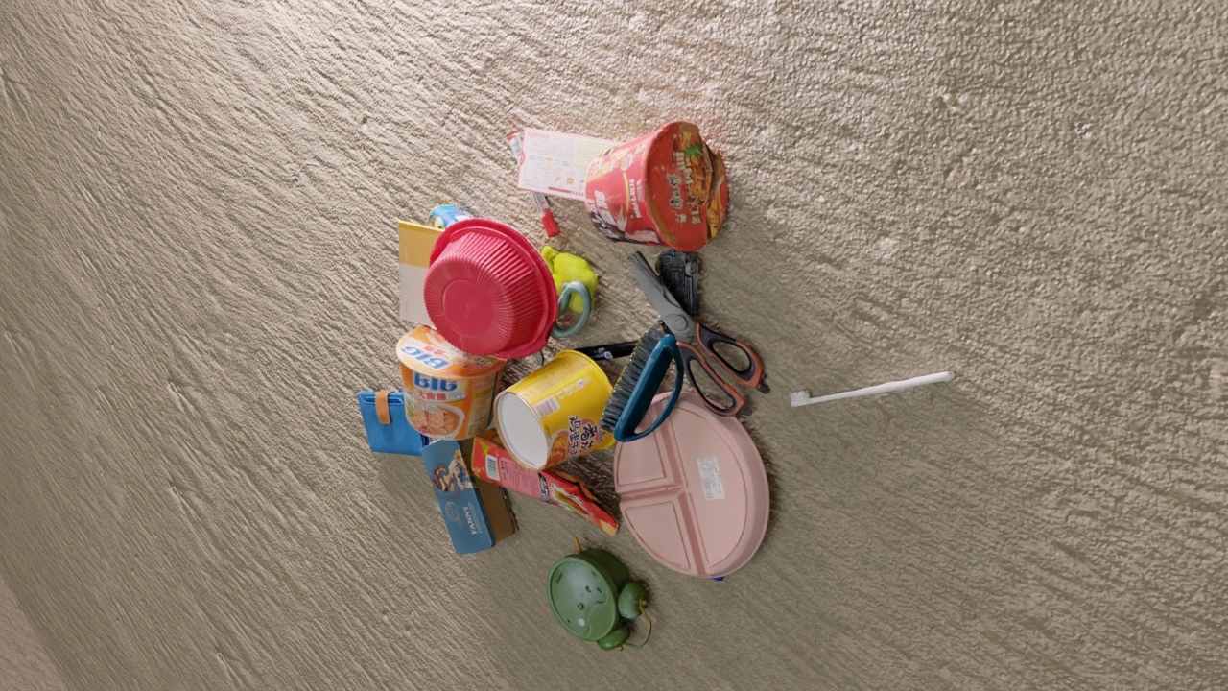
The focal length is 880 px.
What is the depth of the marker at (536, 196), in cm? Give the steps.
Edges: (511, 131), (554, 236)
Real size parallel to the image plane ~ 14.7 cm
Apparent size = sqrt((554 - 511)**2 + (236 - 131)**2) = 113 px
Distance = focal length * real size / apparent size = 880 * 14.7 / 113 = 114.5 cm
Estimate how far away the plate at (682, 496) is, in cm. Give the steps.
Edges: (691, 391), (691, 576)
Real size parallel to the image plane ~ 22.2 cm
Apparent size = 576 - 391 = 185 px
Distance = focal length * real size / apparent size = 880 * 22.2 / 185 = 105.6 cm
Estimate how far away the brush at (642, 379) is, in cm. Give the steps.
Edges: (673, 335), (620, 442)
Real size parallel to the image plane ~ 14.0 cm
Apparent size = sqrt((673 - 620)**2 + (442 - 335)**2) = 119 px
Distance = focal length * real size / apparent size = 880 * 14.0 / 119 = 103.5 cm
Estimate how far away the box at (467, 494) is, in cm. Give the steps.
Edges: (448, 440), (487, 549)
Real size parallel to the image plane ~ 16.8 cm
Apparent size = sqrt((487 - 448)**2 + (549 - 440)**2) = 116 px
Distance = focal length * real size / apparent size = 880 * 16.8 / 116 = 127.4 cm
